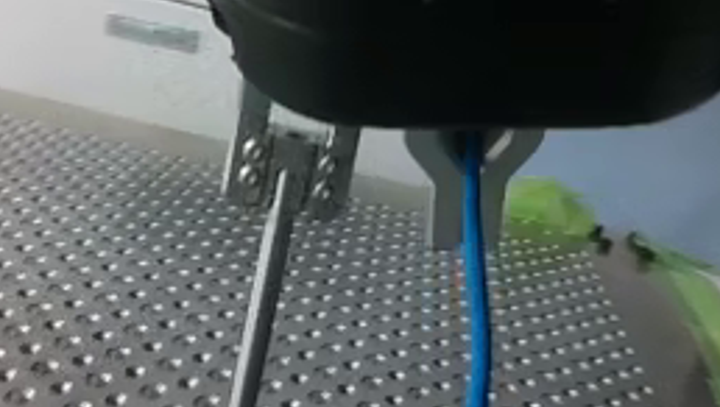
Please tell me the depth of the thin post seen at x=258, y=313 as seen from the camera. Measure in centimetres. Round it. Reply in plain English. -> Approximately 23cm.
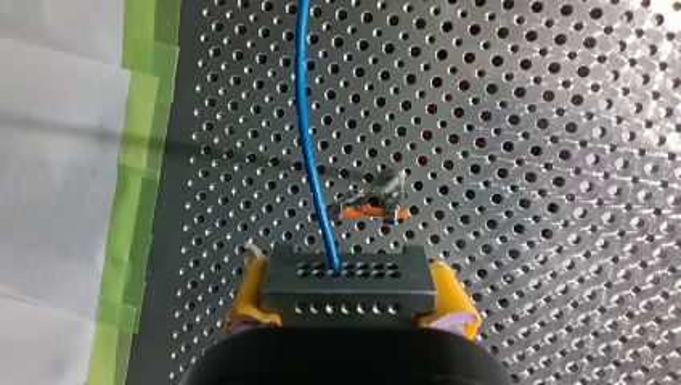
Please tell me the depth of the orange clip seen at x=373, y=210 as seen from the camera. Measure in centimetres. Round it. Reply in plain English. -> Approximately 23cm.
